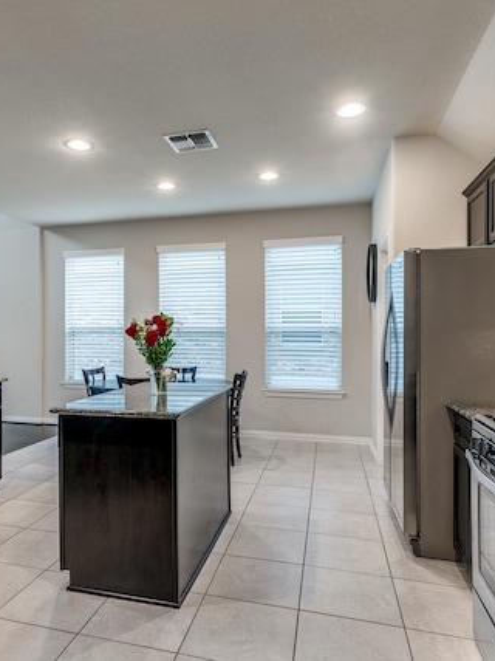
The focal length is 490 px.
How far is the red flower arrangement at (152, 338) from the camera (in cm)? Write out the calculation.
Endpoints: (159, 312), (159, 371)
Actual size ≈ 35.4 cm
Size in the image = 371 − 312 = 59 px
Depth = focal length × actual size ÷ size in the image = 490 × 35.4 ÷ 59 = 294.0 cm
